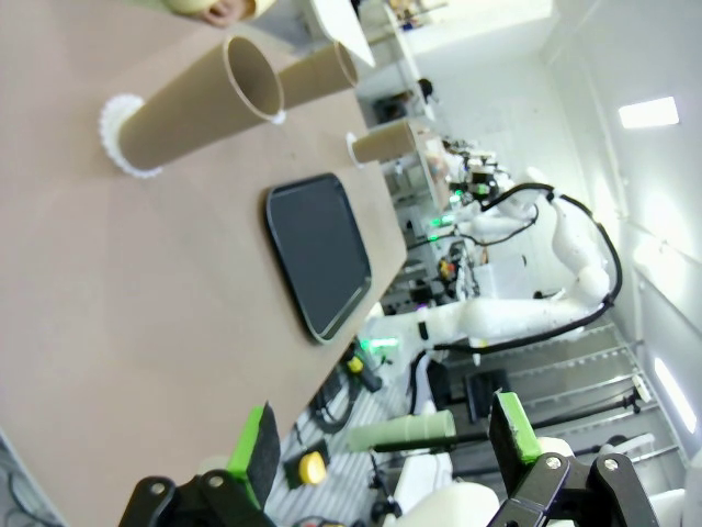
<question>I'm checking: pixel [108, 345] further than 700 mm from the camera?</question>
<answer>no</answer>
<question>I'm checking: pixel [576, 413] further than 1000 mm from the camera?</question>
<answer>no</answer>
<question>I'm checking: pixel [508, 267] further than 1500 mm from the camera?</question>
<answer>yes</answer>
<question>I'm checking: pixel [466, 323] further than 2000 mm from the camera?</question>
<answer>no</answer>
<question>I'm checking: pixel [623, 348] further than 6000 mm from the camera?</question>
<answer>no</answer>
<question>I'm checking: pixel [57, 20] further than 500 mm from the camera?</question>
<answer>no</answer>
